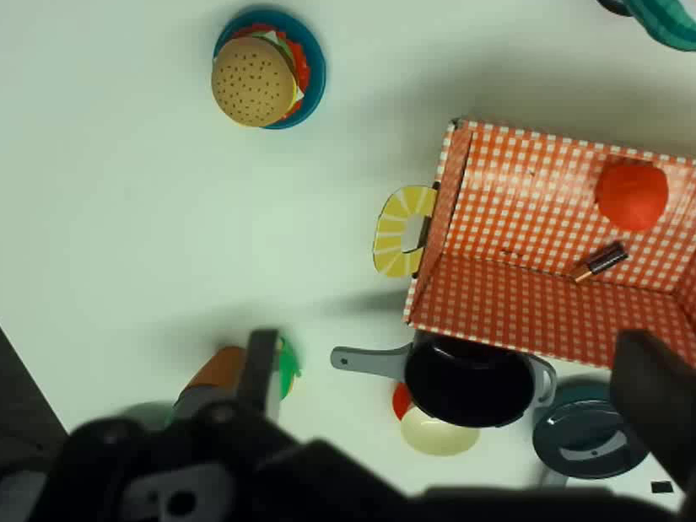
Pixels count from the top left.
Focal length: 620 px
which one is more distant the toy burger near 253,82 or the black pot near 472,382 The black pot.
Can you estimate how far the dark battery near 600,263 is from the small round orange-red toy near 632,196? 8.4 cm.
closer to camera: pixel 514,56 or pixel 293,176? Pixel 514,56.
What's the length of the vector from the black pot near 472,382 to the toy burger near 253,82? 34.3 cm.
Can you measure pixel 514,56 to pixel 608,14? 7.1 cm.
whats closer to the camera the dark battery near 600,263 or pixel 608,14 Pixel 608,14.
Less than 97 cm from the camera: is that where the small round orange-red toy near 632,196 is? Write 1 for yes and 0 for no. 1
